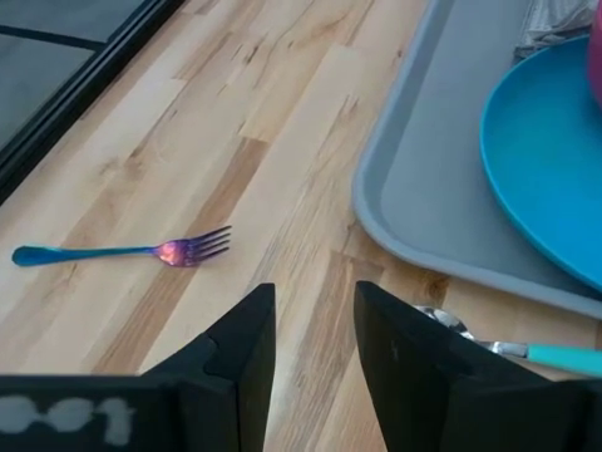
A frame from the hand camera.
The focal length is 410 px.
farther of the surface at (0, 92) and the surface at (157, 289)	The surface at (0, 92)
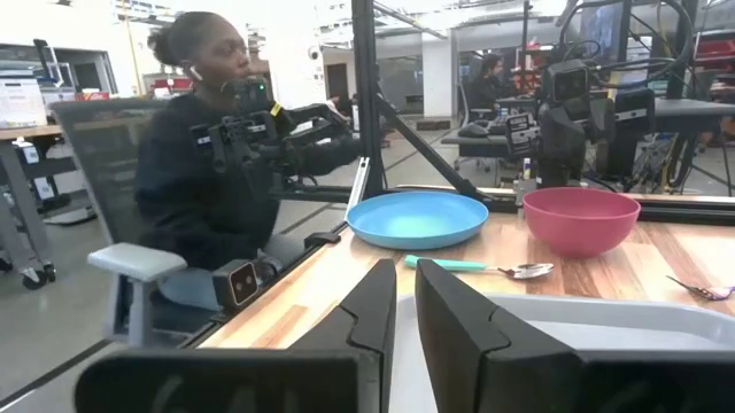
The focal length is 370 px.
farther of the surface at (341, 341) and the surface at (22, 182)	The surface at (22, 182)
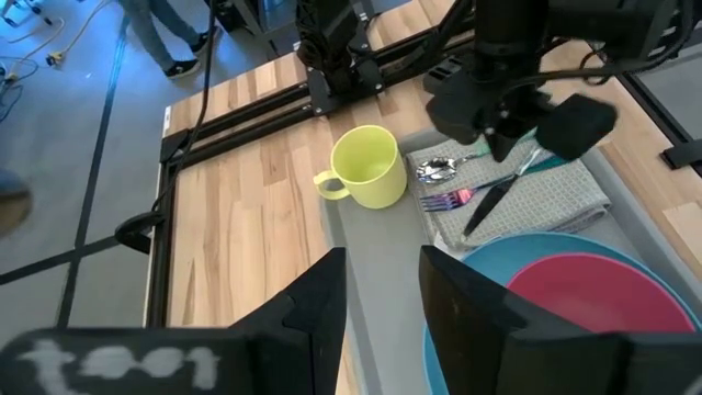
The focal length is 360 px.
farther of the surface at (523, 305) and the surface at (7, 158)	The surface at (7, 158)
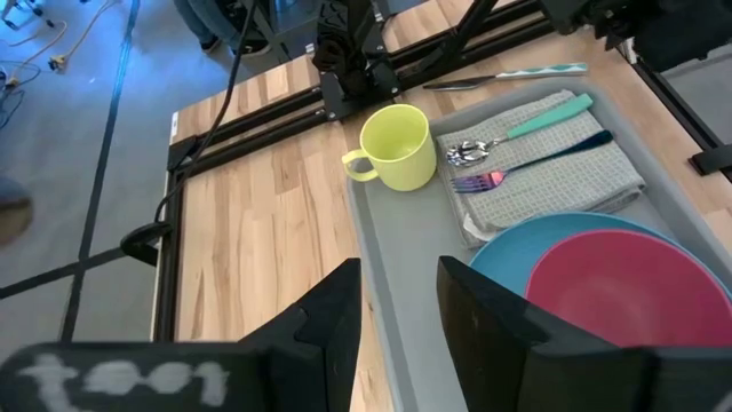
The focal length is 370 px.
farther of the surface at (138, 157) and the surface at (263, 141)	The surface at (138, 157)
